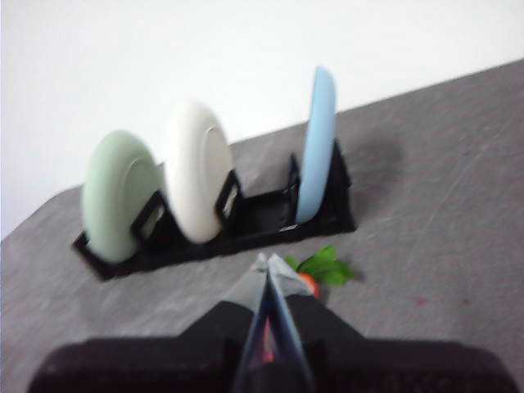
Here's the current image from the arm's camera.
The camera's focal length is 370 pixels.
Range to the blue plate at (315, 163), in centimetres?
Roughly 39 centimetres.
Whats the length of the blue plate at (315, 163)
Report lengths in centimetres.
Maybe 17 centimetres.
